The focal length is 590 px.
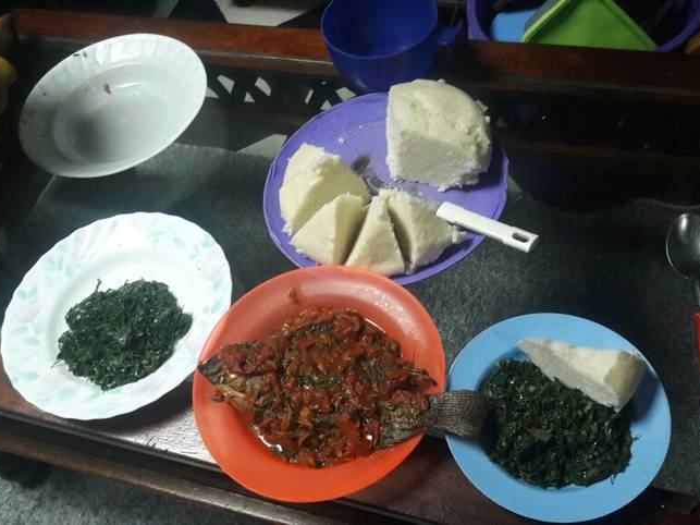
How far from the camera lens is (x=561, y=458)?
733mm

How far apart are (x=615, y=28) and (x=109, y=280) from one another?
3.24 feet

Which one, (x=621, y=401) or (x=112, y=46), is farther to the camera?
(x=112, y=46)

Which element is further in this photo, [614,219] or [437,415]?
[614,219]

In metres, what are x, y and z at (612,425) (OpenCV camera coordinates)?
(0.33, 0.20, 0.73)

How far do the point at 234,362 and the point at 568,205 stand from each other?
2.73ft

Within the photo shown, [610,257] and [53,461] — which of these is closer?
[53,461]

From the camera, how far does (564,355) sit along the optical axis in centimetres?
74

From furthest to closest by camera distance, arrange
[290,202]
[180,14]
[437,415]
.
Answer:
1. [180,14]
2. [290,202]
3. [437,415]

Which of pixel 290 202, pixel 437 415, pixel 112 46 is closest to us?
pixel 437 415

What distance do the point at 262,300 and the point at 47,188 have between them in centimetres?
62

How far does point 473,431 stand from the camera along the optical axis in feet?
2.32

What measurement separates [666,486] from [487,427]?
0.47 metres

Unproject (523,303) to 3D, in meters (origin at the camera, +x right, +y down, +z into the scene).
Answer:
(0.34, 0.08, 1.16)

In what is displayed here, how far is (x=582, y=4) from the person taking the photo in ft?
3.49

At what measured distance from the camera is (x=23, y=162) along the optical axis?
1120 millimetres

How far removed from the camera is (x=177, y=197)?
1.14 meters

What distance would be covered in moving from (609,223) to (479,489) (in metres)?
0.75

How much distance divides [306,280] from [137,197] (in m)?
0.50

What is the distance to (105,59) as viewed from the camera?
106 cm

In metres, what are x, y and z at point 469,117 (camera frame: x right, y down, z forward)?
(0.18, -0.21, 0.86)

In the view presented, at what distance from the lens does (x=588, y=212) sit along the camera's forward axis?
4.07 ft

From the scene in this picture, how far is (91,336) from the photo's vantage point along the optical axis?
866mm
